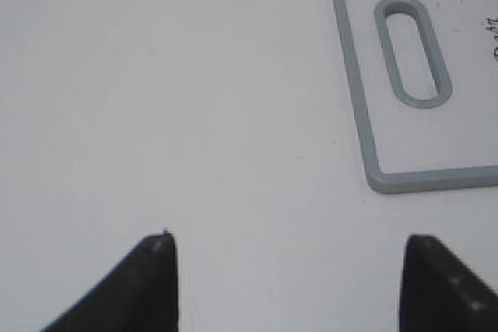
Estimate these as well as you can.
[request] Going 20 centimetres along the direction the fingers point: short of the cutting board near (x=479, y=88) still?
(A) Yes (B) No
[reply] A
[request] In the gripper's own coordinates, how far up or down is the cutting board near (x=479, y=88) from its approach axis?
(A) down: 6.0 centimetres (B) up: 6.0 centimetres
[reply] A
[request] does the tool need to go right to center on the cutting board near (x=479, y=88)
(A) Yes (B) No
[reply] A
